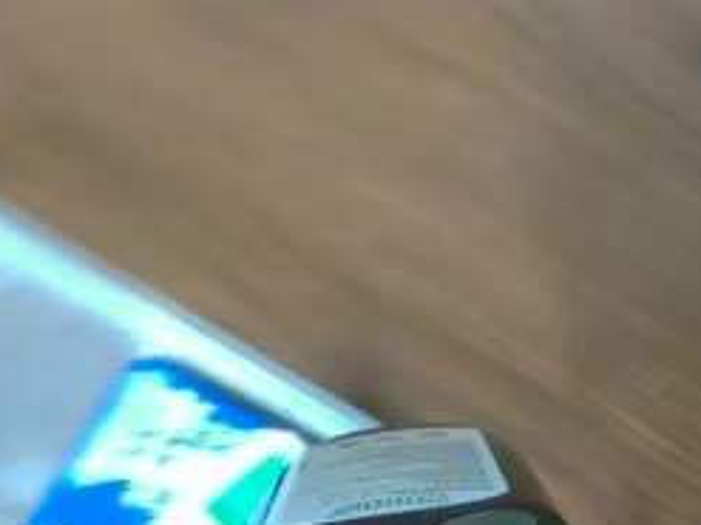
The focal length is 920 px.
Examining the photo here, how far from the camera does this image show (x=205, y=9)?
16.01 inches

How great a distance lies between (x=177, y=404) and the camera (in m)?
0.323

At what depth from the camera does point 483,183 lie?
0.386 meters

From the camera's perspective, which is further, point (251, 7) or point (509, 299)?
point (251, 7)

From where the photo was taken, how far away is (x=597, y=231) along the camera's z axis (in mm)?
380

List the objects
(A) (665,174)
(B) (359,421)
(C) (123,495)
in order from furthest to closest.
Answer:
(A) (665,174)
(B) (359,421)
(C) (123,495)

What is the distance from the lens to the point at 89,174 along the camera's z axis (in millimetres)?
387

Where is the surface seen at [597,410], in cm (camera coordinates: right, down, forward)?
(9.9, 5.9, 36.1)

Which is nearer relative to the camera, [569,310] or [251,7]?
[569,310]

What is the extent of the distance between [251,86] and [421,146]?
2.99 inches

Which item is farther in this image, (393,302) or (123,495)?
(393,302)

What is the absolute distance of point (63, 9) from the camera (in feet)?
1.334

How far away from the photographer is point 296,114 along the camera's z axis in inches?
15.49

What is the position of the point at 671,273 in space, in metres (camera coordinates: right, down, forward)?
(0.134, 0.005, 0.375)

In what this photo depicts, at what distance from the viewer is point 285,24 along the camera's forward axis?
40.5 centimetres

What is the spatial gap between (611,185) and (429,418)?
12.5cm

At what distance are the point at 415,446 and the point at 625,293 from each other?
0.271 metres

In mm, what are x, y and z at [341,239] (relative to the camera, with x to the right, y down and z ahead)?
(-3, -9, 379)

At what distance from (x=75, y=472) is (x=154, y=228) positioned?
0.108 metres

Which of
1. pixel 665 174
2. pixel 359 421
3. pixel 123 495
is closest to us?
pixel 123 495

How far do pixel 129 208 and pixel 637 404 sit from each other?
0.220 meters

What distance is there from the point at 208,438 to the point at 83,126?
0.494 feet

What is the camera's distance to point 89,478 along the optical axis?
1.030 ft
